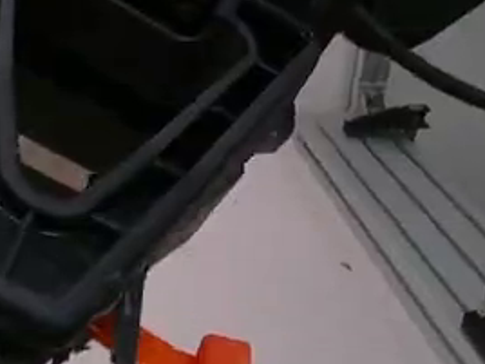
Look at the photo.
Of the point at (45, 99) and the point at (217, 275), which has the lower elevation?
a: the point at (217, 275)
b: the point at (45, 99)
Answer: a
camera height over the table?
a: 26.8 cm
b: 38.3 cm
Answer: b
